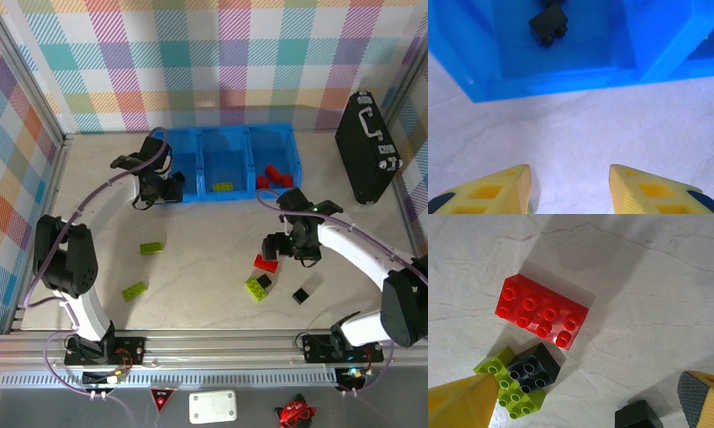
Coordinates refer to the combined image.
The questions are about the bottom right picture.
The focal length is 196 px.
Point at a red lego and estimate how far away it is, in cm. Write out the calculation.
Location: (542, 311)
Edges: (501, 291), (579, 330)
Size in pixels = √((579 - 501)² + (330 - 291)²) = 87 px
Actual size ≈ 6.2 cm
Depth = focal length × actual size / size in pixels = 196 × 6.2 / 87 = 14.0 cm
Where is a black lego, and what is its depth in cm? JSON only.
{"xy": [533, 368], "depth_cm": 15.5}
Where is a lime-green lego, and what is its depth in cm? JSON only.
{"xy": [510, 391], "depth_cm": 17.3}
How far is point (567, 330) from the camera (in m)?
0.143
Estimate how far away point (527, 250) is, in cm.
14.7
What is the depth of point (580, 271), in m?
0.147
